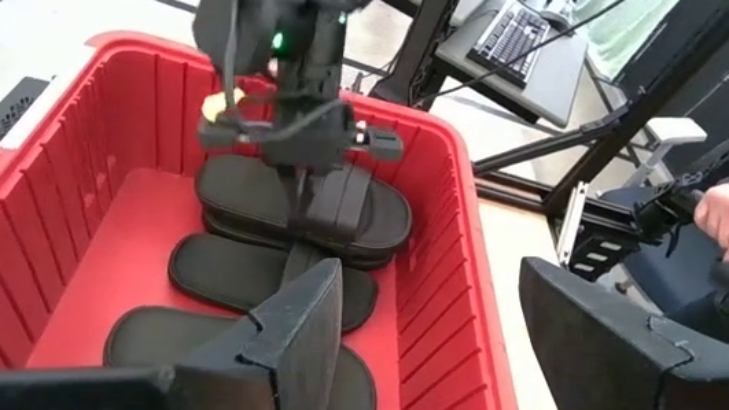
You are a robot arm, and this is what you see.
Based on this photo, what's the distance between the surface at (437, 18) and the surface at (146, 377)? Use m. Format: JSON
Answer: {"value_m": 0.640}
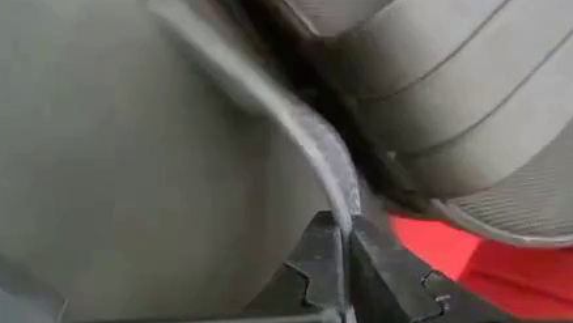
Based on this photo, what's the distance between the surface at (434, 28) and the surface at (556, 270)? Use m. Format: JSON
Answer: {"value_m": 0.186}
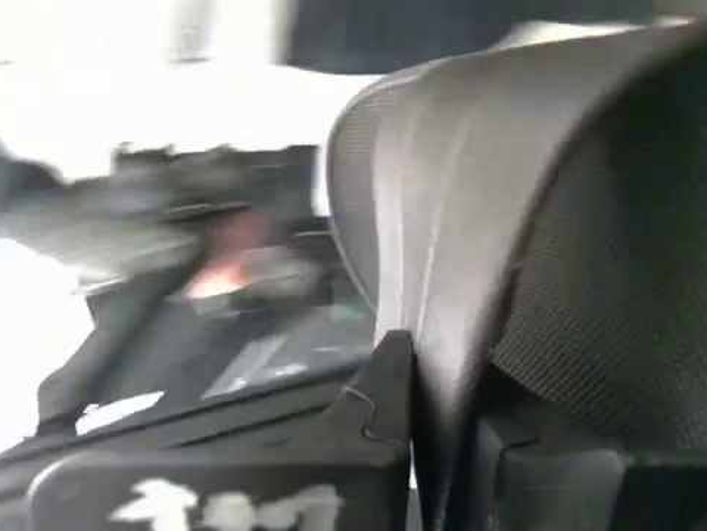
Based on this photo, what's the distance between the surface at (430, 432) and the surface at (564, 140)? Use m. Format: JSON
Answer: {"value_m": 0.053}
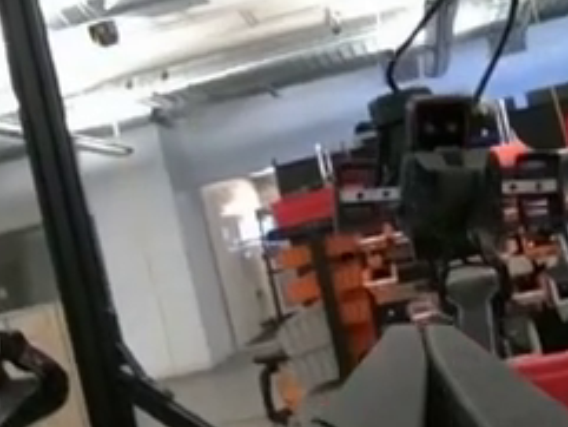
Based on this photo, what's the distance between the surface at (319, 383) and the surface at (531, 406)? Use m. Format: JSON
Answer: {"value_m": 3.093}
